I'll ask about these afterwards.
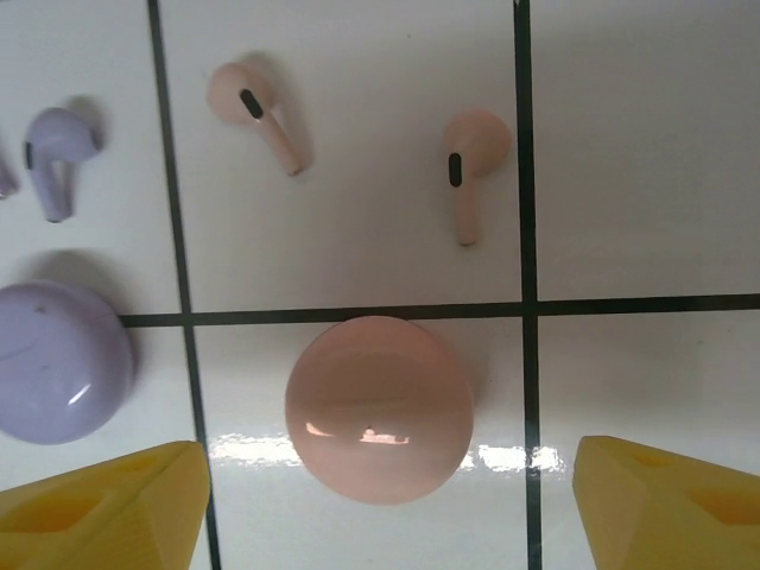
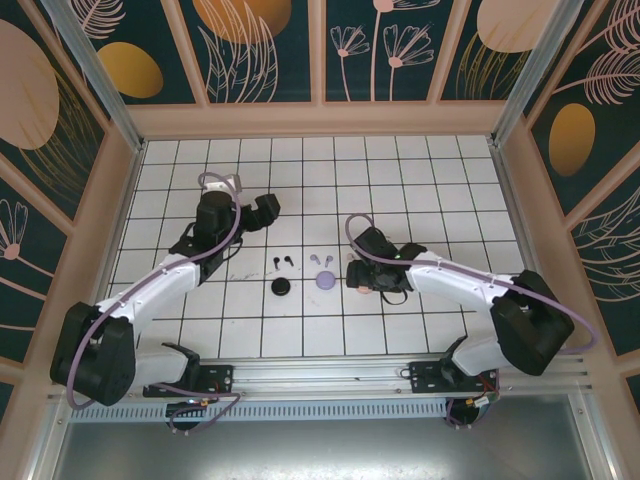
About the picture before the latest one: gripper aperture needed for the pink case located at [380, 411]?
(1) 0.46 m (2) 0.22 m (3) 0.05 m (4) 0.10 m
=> 3
